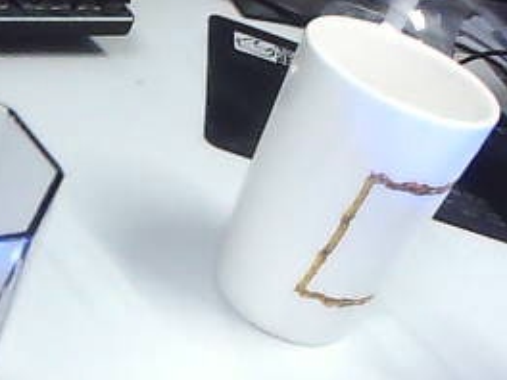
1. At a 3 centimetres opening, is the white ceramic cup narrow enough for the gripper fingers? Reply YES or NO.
NO
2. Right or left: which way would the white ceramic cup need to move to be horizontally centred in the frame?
left
